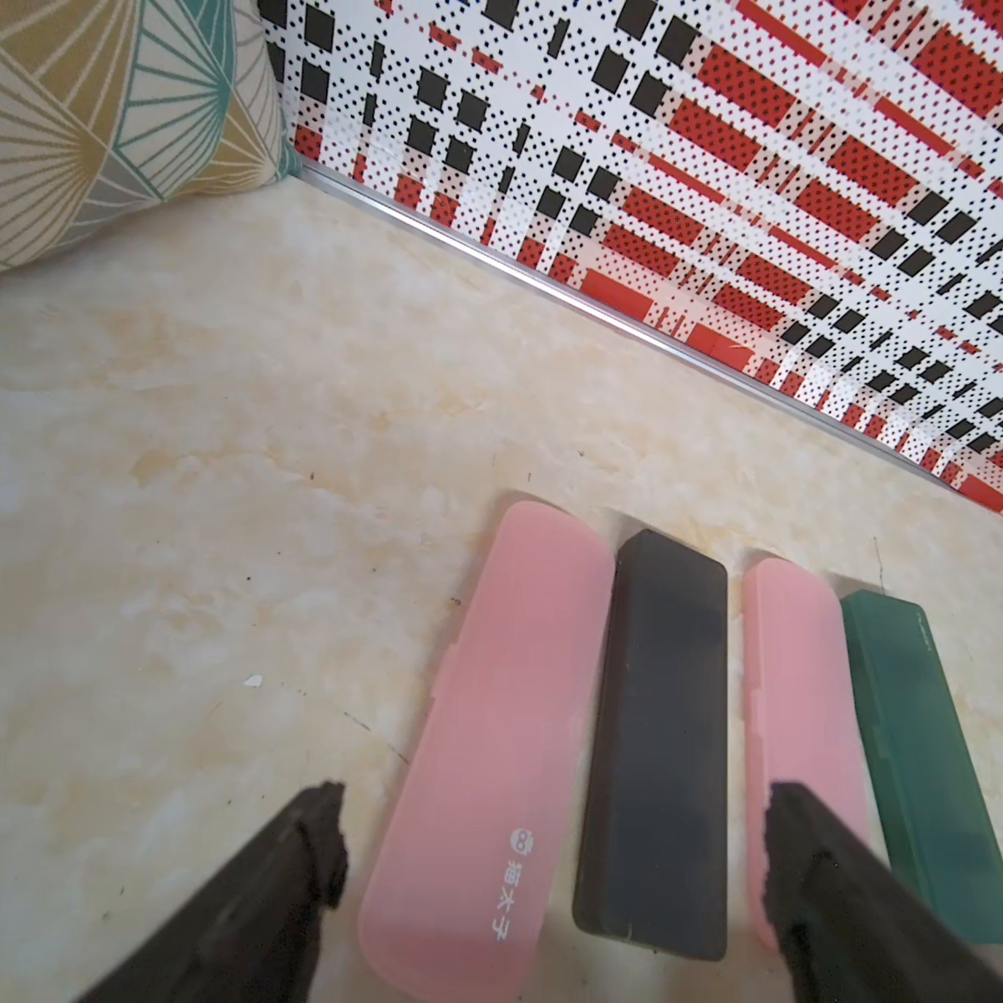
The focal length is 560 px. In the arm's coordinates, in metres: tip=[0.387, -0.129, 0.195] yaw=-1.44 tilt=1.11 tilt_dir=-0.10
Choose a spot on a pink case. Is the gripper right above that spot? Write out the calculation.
Pink case: at (460, 883)
Spot straight below the gripper: (363, 866)
Error right in the image ≈ 0.041 m
Error up in the image ≈ -0.004 m
Image right, in the arm's axes = (cos(yaw), sin(yaw)) = (cos(-1.44), sin(-1.44)) = (0.130, -0.991)
Image up, in the arm's axes = (-sin(yaw), cos(yaw)) = (0.991, 0.130)
Move = error right × image right + error up × image up = 0.041 × (0.130, -0.991) + (-0.004) × (0.991, 0.130) = (0.001, -0.041) m
Goal = tip + move = (0.387, -0.129) + (0.001, -0.041) = (0.388, -0.170) m
Length of the move = √(0.001² + (-0.041)²) = 0.041 m
Lined up (within 0.02 m)? 0.041 ≥ 0.02, so no
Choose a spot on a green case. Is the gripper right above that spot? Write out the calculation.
Green case: at (945, 858)
Spot straight below the gripper: (363, 866)
Error right in the image ≈ 0.329 m
Error up in the image ≈ 0.007 m
Image right, in the arm's axes = (cos(yaw), sin(yaw)) = (cos(-1.44), sin(-1.44)) = (0.130, -0.991)
Image up, in the arm's axes = (-sin(yaw), cos(yaw)) = (0.991, 0.130)
Move = error right × image right + error up × image up = 0.329 × (0.130, -0.991) + 0.007 × (0.991, 0.130) = (0.050, -0.325) m
Goal = tip + move = (0.387, -0.129) + (0.050, -0.325) = (0.437, -0.454) m
Length of the move = √(0.050² + (-0.325)²) = 0.329 m
Lined up (within 0.02 m)? 0.329 ≥ 0.02, so no
